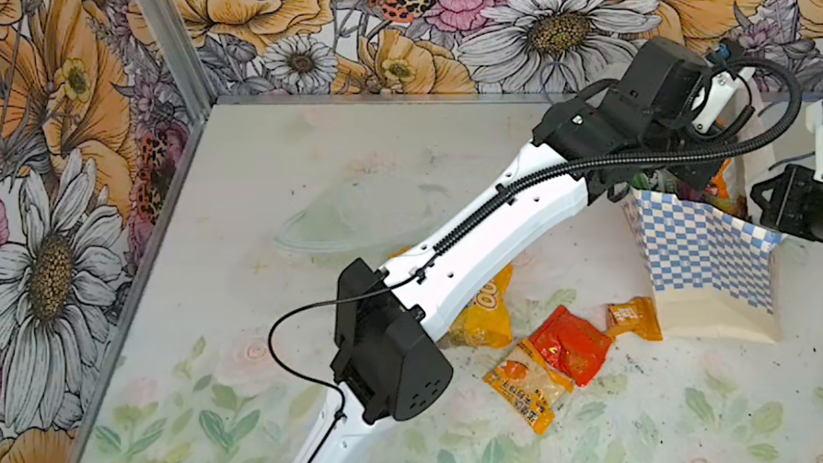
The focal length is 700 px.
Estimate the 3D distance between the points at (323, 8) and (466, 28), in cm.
23.0
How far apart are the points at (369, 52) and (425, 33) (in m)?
0.110
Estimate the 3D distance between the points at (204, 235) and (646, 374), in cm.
66.9
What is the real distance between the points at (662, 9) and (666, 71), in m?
0.568
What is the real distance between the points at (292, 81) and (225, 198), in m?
0.258
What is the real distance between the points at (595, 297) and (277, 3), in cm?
67.1
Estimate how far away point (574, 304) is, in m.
0.980
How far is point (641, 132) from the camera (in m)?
0.625
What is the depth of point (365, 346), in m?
0.585
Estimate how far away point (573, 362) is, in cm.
91.2
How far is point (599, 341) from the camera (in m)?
0.928
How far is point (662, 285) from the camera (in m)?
0.879
